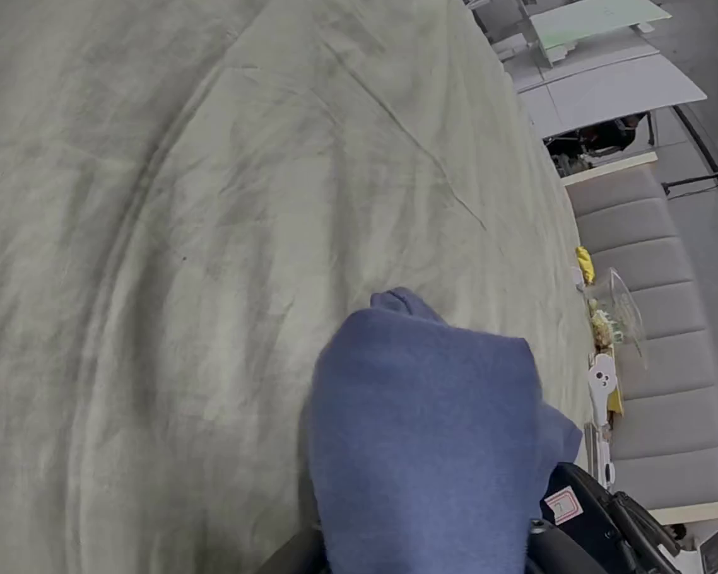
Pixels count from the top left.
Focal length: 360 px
Input: For the point at column 294, row 308 and the point at column 702, row 470, whose distance to the camera is larger?
Output: point at column 702, row 470
Input: Guess how far the point at column 510, row 204 is from the lens. Answer in millimetres. Digits only.
Output: 355
Input: Depth estimate for the point at column 477, row 96, please. Answer in millimetres. Digits only.
Output: 378
Input: What depth does the camera see the point at column 712, row 231 at? Answer in millimetres. Digits only.
Output: 4237
Input: Of the point at column 313, row 169 and the point at column 230, row 271, is the latter farther from the camera? (yes/no)
Output: No
